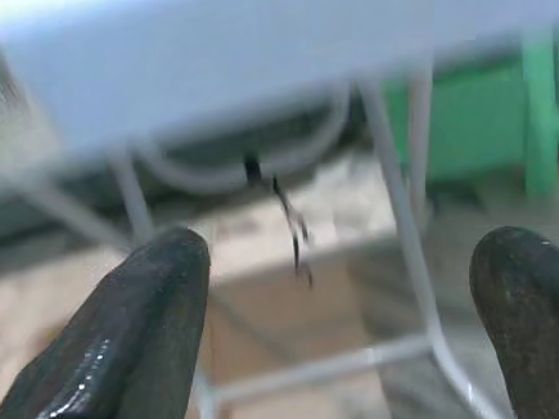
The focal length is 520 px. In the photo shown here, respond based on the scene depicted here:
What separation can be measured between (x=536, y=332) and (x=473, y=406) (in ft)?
2.476

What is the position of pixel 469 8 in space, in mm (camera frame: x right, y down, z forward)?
(45, -48, 122)

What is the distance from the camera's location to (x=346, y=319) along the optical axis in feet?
3.025

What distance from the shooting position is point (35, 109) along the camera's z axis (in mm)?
139

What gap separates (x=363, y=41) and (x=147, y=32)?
53 millimetres

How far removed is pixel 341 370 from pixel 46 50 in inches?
31.56

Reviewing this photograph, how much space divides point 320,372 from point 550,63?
684 mm

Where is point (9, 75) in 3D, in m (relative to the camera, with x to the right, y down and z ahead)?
(-0.066, -0.033, 0.132)

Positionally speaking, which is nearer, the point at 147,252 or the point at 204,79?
the point at 147,252

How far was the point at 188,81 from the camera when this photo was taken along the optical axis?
13.6cm

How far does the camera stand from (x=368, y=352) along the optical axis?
2.744 ft

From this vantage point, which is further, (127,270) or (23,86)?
(23,86)

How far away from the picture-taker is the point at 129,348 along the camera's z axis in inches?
2.50

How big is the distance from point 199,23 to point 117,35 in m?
0.020

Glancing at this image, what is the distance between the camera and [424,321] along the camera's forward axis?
2.446 ft

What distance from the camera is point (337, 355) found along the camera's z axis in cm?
87.5

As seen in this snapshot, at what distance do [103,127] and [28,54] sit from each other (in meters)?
0.025

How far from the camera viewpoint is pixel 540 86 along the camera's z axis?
3.060 ft

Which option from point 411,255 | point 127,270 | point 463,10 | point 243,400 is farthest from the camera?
point 243,400

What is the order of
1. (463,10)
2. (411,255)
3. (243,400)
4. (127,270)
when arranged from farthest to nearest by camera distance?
1. (243,400)
2. (411,255)
3. (463,10)
4. (127,270)

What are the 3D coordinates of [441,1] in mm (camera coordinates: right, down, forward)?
(38, -48, 120)

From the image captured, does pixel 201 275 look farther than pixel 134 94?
No

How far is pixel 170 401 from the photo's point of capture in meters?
0.075
